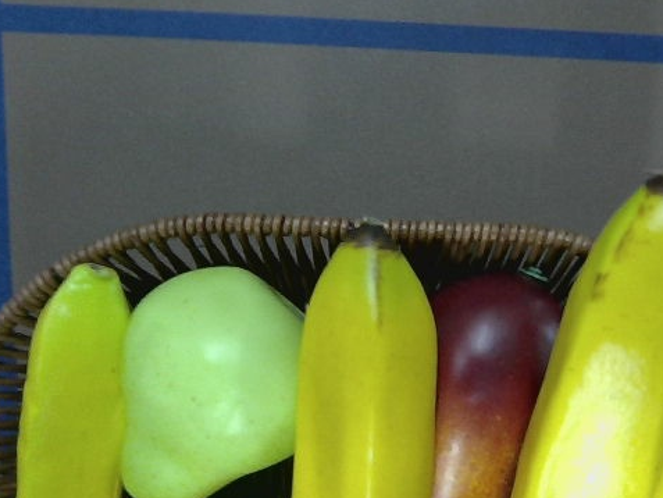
the green fruit at <211, 345> width across (centimetres): 5.4
the wicker basket at <282, 248> → the green fruit at <211, 345> length (centimetres): 5.2
